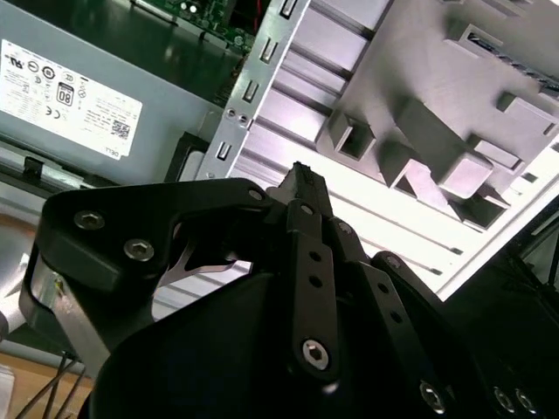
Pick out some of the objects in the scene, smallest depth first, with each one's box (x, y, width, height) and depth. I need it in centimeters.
- gray plastic panel: [0, 0, 223, 184]; 20.0 cm
- gray plastic panel: [317, 0, 242, 182]; 31.6 cm

